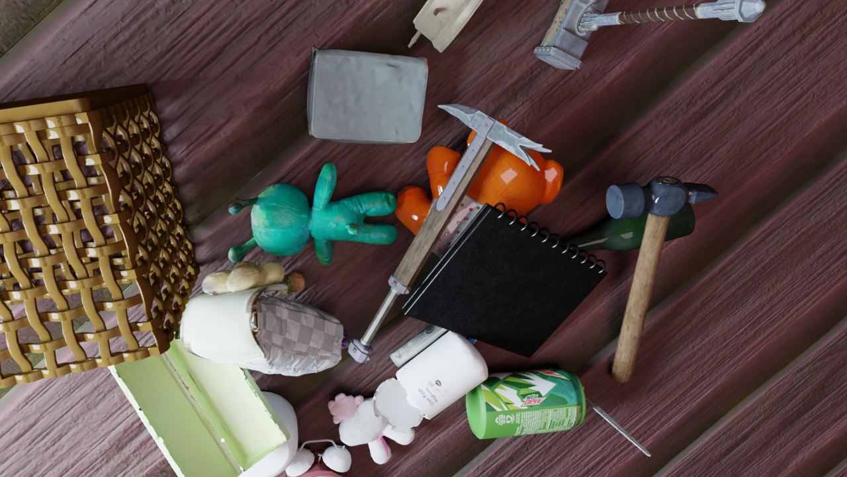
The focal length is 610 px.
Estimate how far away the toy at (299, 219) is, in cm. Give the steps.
Opposite edges: (228, 209), (395, 209)
True size: about 19.0 cm
Apparent size = 395 - 228 = 167 px
Distance = focal length * true size / apparent size = 610 * 19.0 / 167 = 69.4 cm
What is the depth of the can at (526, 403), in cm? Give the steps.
Opposite edges: (465, 408), (585, 396)
True size: about 16.2 cm
Apparent size = sqrt((585 - 465)^2 + (408 - 396)^2) = 121 px
Distance = focal length * true size / apparent size = 610 * 16.2 / 121 = 81.7 cm
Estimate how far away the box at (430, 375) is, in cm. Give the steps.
Opposite edges: (383, 417), (475, 347)
True size: about 14.8 cm
Apparent size = sqrt((475 - 383)^2 + (417 - 347)^2) = 116 px
Distance = focal length * true size / apparent size = 610 * 14.8 / 116 = 77.8 cm
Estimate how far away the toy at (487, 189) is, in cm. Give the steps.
Opposite edges: (400, 222), (540, 153)
True size: about 18.6 cm
Apparent size = sqrt((540 - 400)^2 + (222 - 153)^2) = 156 px
Distance = focal length * true size / apparent size = 610 * 18.6 / 156 = 72.7 cm
